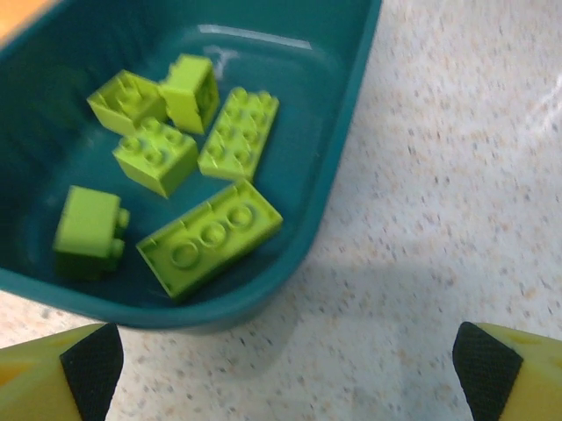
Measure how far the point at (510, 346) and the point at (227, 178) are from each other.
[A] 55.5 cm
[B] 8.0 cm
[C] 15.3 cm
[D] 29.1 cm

[C]

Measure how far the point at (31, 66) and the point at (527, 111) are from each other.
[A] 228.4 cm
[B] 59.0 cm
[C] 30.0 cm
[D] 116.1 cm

[C]

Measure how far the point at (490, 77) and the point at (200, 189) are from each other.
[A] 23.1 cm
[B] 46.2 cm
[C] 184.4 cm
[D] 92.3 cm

[A]

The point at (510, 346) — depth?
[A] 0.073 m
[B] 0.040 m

[A]

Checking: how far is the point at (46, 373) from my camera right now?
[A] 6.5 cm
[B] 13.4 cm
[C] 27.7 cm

[A]

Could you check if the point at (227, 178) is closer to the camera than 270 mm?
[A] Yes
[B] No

[A]

